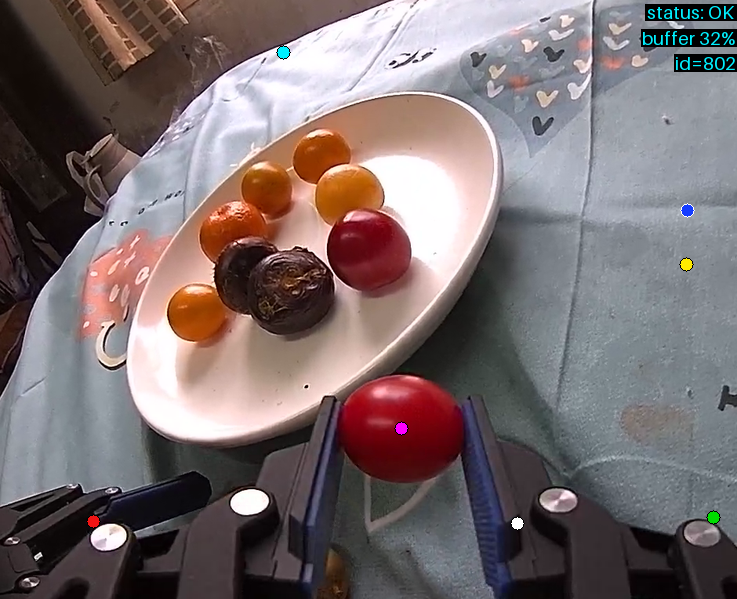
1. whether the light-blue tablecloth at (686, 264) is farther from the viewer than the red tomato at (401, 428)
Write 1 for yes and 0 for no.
1
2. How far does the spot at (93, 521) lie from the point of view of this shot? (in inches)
6.6 inches
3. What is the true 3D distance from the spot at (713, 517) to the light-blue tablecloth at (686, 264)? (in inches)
3.9 inches
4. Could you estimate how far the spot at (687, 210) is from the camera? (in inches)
6.8 inches
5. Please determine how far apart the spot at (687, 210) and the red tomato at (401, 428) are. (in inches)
6.3 inches
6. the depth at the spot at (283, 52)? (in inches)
25.0 inches
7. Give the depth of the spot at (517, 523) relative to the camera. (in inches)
2.9 inches
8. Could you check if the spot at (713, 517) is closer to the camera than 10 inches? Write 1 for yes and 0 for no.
1
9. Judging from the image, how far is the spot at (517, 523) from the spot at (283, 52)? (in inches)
27.8 inches
